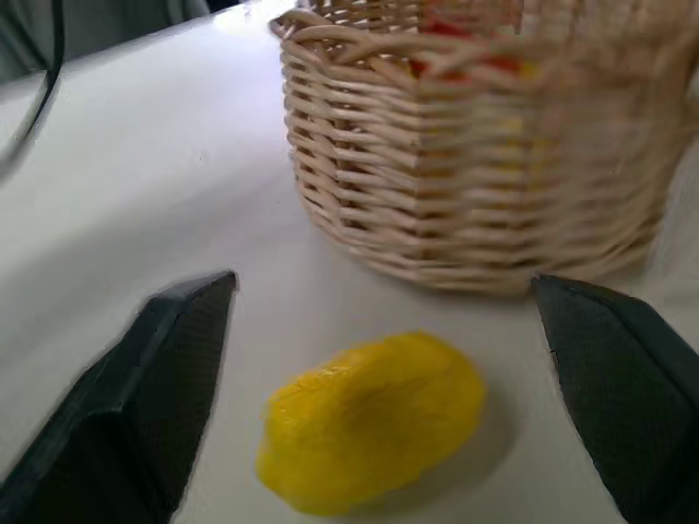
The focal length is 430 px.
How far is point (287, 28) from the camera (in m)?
0.178
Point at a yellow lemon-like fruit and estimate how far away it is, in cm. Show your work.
Pixel: (365, 420)
Edge pixels: (259, 476), (473, 369)
Size in pixels = √((473 − 259)² + (476 − 369)²) = 239 px
Actual size ≈ 7.3 cm
Depth = focal length × actual size ÷ size in pixels = 430 × 7.3 ÷ 239 = 13.1 cm
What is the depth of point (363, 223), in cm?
18.8
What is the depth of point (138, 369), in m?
0.062
